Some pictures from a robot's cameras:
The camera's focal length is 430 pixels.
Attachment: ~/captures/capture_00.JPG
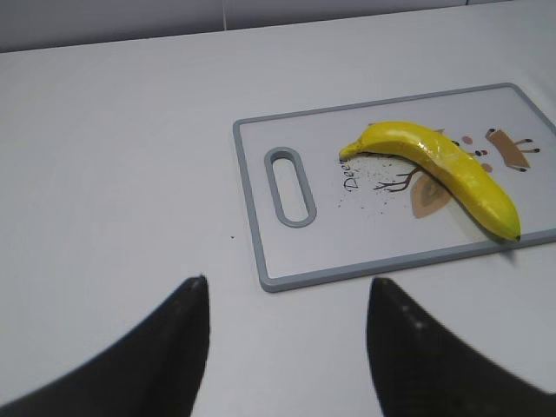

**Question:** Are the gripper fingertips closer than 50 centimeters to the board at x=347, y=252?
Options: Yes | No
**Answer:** Yes

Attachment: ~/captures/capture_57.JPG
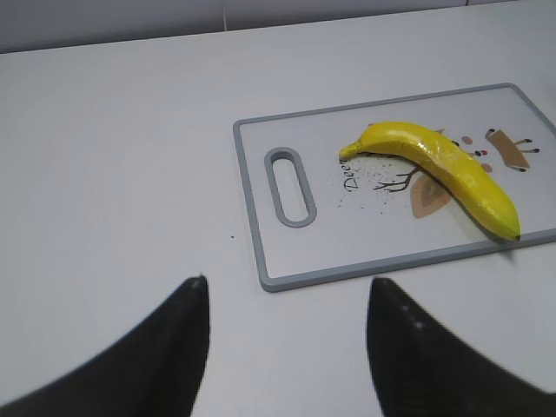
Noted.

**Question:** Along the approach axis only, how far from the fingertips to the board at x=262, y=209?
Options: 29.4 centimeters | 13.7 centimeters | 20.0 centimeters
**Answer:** 29.4 centimeters

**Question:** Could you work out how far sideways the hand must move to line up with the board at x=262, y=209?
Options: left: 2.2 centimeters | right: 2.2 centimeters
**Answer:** left: 2.2 centimeters

